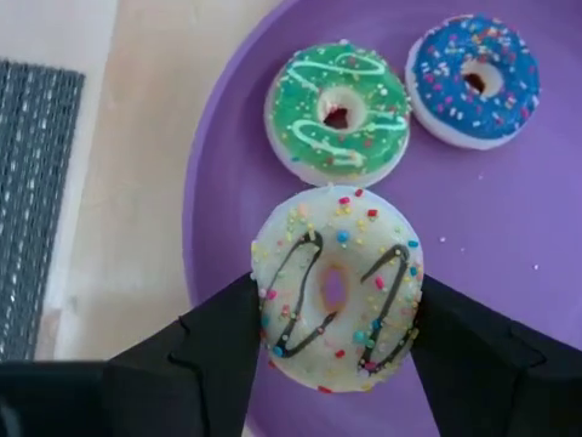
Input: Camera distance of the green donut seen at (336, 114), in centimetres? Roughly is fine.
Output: About 13 centimetres from the camera.
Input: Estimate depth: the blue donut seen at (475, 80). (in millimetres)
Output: I'd estimate 140 millimetres.
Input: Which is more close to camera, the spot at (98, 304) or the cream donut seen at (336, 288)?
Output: That would be the cream donut seen at (336, 288).
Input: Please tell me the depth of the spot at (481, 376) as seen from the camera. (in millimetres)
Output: Close to 66 millimetres.
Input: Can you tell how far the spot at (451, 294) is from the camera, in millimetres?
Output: The depth is 87 millimetres.
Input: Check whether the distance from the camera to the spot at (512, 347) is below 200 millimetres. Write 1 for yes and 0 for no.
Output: 1
